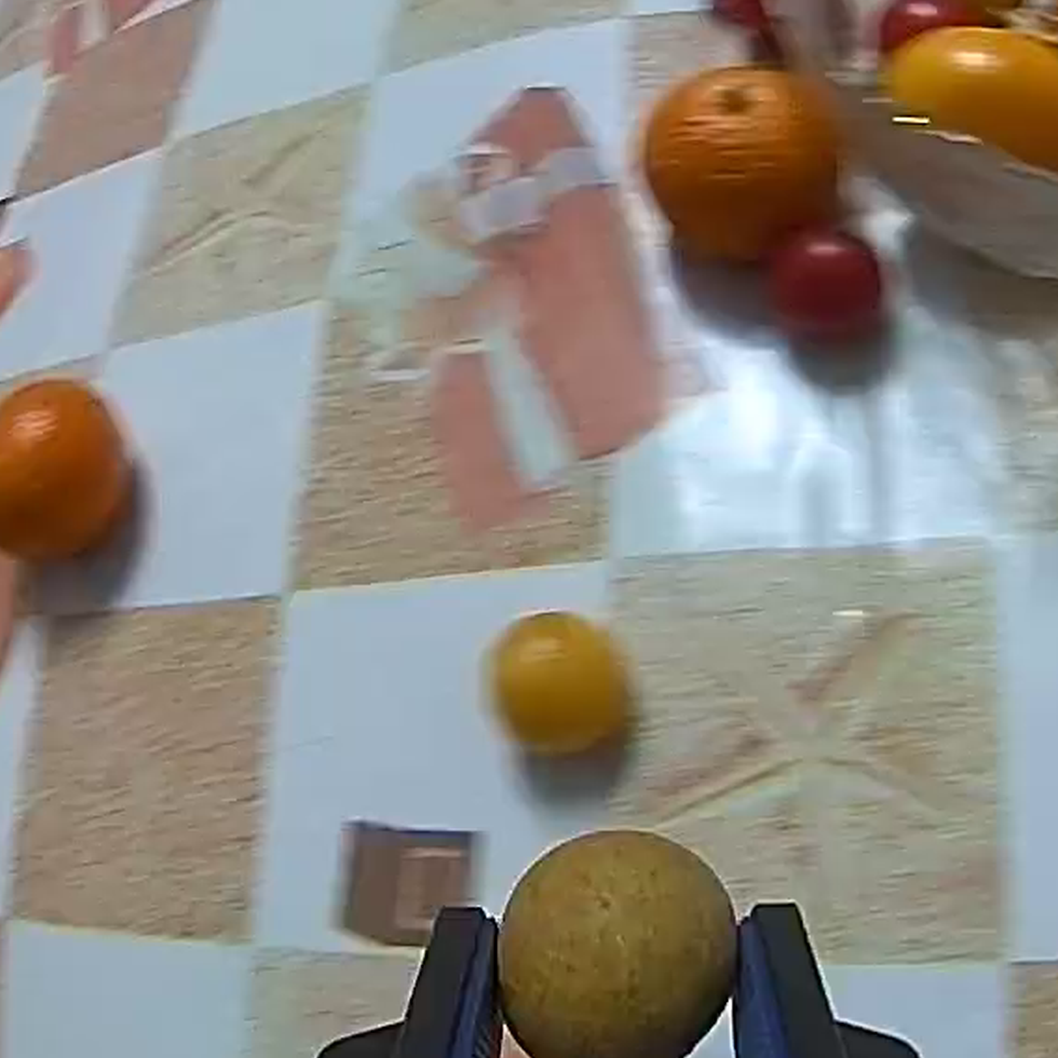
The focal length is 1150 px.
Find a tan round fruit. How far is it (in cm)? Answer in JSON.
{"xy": [613, 952], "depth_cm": 10.9}
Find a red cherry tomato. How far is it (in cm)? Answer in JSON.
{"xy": [820, 280], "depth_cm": 18.0}
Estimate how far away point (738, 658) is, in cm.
18.0
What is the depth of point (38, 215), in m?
0.278
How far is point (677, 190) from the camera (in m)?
0.185
